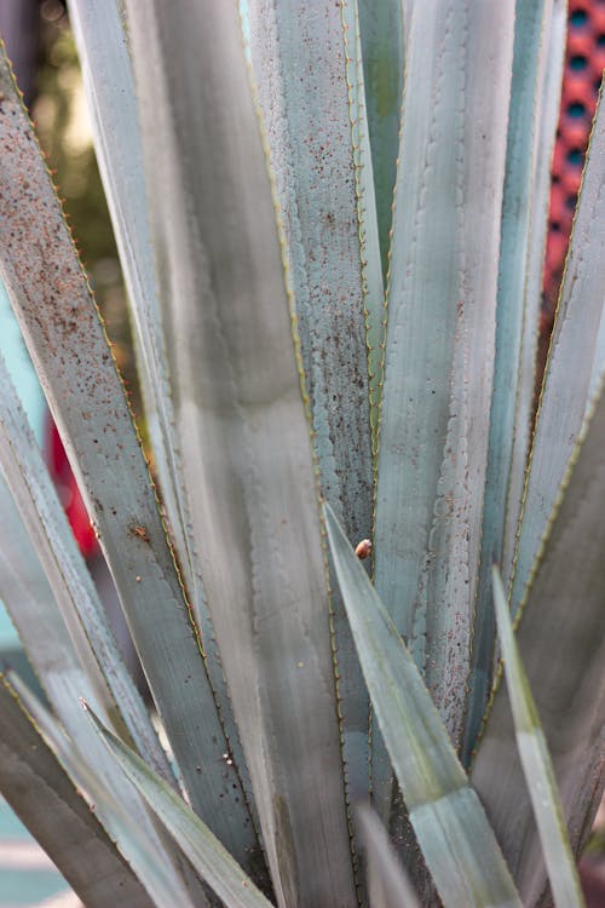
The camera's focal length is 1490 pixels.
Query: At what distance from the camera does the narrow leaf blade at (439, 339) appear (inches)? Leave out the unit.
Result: 41.8
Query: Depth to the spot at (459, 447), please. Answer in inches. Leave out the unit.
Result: 42.1
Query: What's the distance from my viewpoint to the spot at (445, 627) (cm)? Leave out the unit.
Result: 107.6
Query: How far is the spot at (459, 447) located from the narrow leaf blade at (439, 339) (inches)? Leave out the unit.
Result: 3.1
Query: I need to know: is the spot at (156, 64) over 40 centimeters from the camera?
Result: Yep
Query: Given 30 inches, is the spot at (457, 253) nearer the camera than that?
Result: Nope
